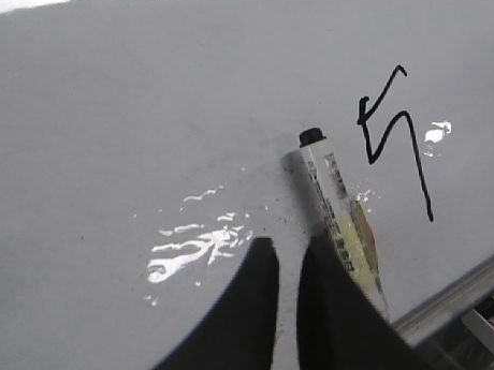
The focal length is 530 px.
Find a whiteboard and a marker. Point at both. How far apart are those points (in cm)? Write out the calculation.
Whiteboard: pixel (148, 42), depth ≈ 27.9 cm
Marker: pixel (349, 230), depth ≈ 28.5 cm
Difference in the image plane ≈ 14.6 cm
Depth difference = 28.5 - 27.9 = 0.6 cm
Straight-line distance = √(difference in the image plane² + depth difference²) = √(14.6² + 0.6²) = 14.6 cm
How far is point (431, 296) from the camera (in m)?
0.334
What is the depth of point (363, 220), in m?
0.304
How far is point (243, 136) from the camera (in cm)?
29.4
